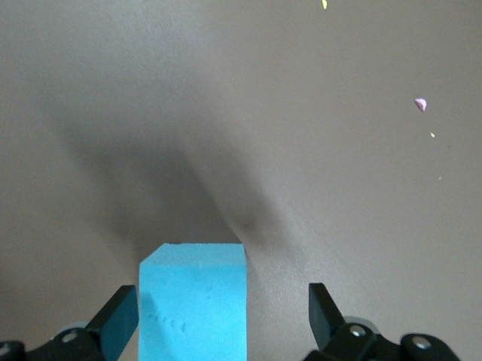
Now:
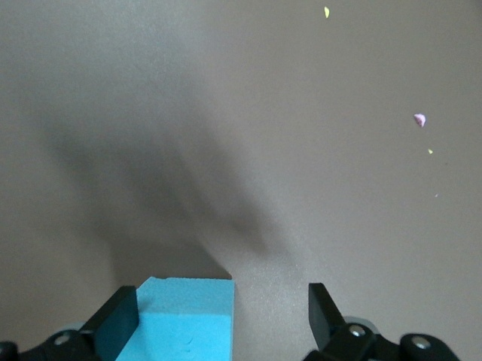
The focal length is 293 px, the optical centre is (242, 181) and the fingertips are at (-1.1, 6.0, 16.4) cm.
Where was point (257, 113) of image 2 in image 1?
[260, 105]
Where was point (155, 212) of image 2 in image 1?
[167, 202]
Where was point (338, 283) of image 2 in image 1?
[344, 265]
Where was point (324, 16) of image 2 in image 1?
[322, 8]
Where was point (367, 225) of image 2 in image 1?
[371, 209]
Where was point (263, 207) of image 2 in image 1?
[269, 195]
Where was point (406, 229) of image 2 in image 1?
[410, 212]
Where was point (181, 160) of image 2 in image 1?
[189, 153]
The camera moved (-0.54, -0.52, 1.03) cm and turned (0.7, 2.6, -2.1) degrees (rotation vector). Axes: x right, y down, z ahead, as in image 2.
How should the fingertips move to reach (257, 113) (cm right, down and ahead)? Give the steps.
In image 1: (260, 105)
Lens distortion: small
With the camera's turn undone = (260, 105) rotated by (-0.7, -2.6, 2.1) degrees = (249, 109)
Shift in x = 249 - 257 = -8 px, too small to triangulate
Estimated depth: about 20.7 cm
Right of the camera = (x - centre x) * depth / focal length = (257 - 242) * 20.7 / 293 = 1.1 cm
Down from the camera = (y - centre y) * depth / focal length = (113 - 181) * 20.7 / 293 = -4.8 cm
From the fingertips = (right, down, depth) - fingertips = (1.1, -4.8, 20.7) - (-1.1, 6.0, 16.4) = (2.2, -10.8, 4.3) cm
Between the fingers? no
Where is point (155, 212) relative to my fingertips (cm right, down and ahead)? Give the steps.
In image 1: (167, 202)
Lens distortion: small
With the camera's turn undone = (167, 202) rotated by (-0.7, -2.6, 2.1) degrees = (152, 203)
Shift in y = 203 - 212 = -9 px, too small to triangulate
Estimated depth: about 19.7 cm
Right of the camera = (x - centre x) * depth / focal length = (155 - 242) * 19.7 / 293 = -5.8 cm
Down from the camera = (y - centre y) * depth / focal length = (212 - 181) * 19.7 / 293 = 2.1 cm
From the fingertips = (right, down, depth) - fingertips = (-5.8, 2.1, 19.7) - (-1.1, 6.0, 16.4) = (-4.7, -3.9, 3.3) cm
Between the fingers? no
